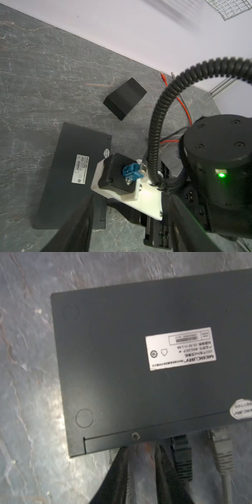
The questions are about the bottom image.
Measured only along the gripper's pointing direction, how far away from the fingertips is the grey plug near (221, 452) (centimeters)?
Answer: 0.5
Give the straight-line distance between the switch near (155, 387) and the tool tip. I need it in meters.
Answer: 0.043
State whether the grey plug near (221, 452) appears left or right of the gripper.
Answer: right
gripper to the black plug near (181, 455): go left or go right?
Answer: right
